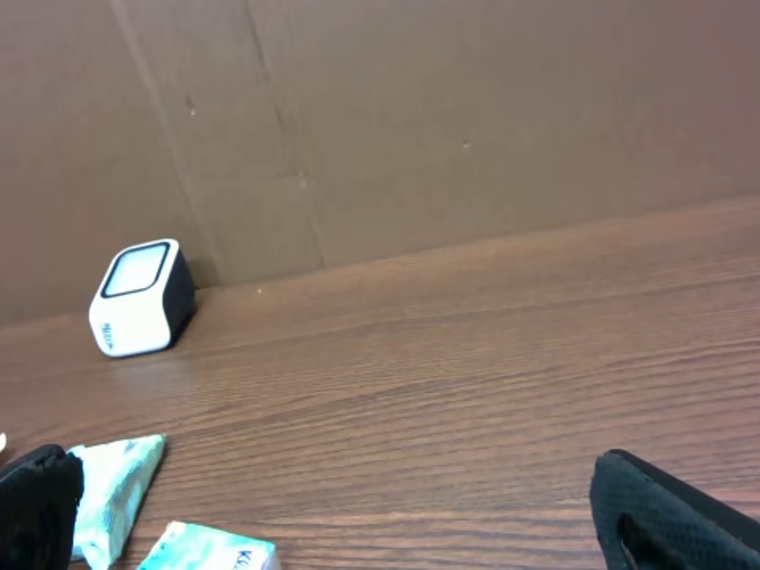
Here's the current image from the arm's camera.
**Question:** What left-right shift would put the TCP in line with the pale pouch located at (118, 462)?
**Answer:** Left 16.8 cm.

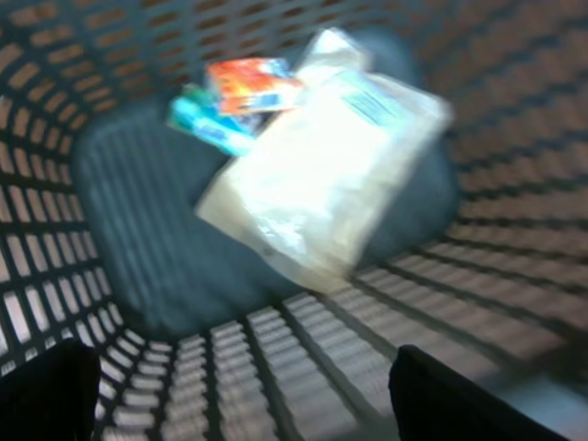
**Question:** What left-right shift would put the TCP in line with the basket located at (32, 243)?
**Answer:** Left 14.0 cm.

